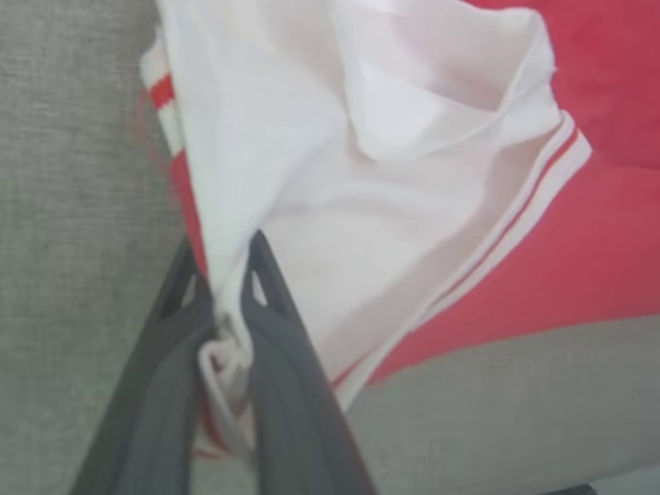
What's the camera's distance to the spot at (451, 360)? 211 millimetres
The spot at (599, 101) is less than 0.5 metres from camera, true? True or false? true
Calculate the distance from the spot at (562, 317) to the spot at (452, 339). 56 millimetres
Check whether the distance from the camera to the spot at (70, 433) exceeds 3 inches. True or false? true
